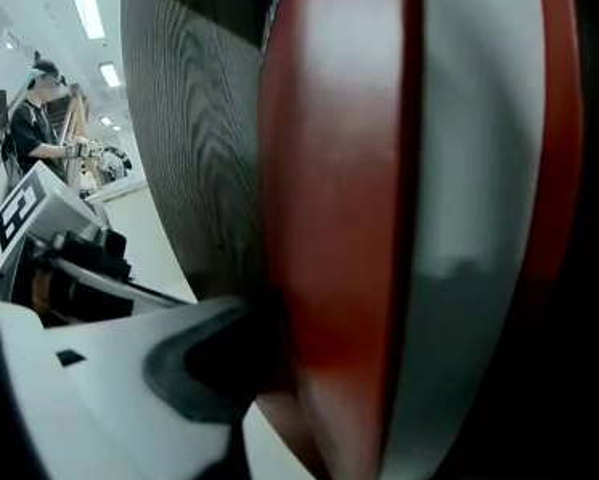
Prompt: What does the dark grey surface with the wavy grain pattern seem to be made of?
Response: It looks like wood, or a laminate with a wood-grain finish.

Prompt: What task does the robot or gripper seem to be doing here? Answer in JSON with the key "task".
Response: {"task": "reaching up close to or handling a glossy red and grey object; the exact task is unclear"}

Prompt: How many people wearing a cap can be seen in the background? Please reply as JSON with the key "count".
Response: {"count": 1}

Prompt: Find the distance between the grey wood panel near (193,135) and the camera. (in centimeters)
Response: 16.2

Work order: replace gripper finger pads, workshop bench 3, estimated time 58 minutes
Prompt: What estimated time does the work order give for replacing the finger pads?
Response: 58 minutes

